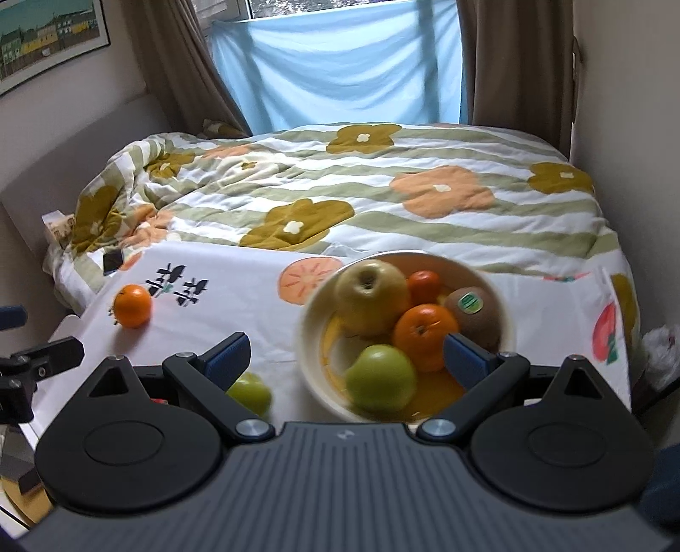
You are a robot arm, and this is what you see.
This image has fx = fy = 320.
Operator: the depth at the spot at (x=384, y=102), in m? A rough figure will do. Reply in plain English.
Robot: Approximately 1.5 meters.
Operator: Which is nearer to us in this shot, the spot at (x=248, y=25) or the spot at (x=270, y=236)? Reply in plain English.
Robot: The spot at (x=270, y=236) is closer.
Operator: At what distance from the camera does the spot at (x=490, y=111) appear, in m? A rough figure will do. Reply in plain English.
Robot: 1.2 meters or so.
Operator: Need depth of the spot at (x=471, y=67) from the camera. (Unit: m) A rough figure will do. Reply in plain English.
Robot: About 1.1 meters.
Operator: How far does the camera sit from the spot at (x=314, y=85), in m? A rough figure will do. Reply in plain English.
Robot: The spot at (x=314, y=85) sits about 1.5 meters away.
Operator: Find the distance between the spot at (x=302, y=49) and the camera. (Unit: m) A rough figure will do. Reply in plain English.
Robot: Approximately 1.4 meters.
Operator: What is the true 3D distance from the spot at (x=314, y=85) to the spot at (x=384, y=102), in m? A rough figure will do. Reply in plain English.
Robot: approx 0.4 meters
